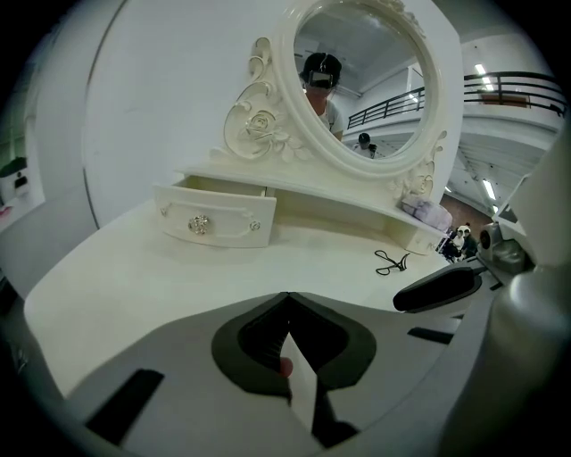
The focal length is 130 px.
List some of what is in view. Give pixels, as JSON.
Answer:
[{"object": "mirror", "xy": [356, 81]}]

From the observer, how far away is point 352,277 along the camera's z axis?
180 millimetres

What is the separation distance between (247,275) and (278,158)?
0.261 metres

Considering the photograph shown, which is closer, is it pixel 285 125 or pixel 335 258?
pixel 335 258

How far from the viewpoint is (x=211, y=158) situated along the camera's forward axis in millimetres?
276

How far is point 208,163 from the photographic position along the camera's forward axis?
0.277 metres

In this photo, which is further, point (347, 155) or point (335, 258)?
point (347, 155)

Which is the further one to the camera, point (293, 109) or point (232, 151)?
point (232, 151)

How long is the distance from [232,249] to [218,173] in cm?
11.5

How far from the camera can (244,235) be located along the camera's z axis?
17.1 centimetres

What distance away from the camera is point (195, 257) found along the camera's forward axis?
0.147 meters

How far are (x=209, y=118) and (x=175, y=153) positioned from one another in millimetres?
138

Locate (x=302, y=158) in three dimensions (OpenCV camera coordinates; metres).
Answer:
(0.038, -0.163, 0.295)

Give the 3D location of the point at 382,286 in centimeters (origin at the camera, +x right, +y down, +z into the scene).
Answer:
(14.4, 9.0, 16.9)

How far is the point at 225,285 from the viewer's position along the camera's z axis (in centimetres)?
12.8

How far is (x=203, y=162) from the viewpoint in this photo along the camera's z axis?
283mm

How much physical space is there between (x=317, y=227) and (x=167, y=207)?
277 millimetres

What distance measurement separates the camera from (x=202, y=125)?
0.859 feet
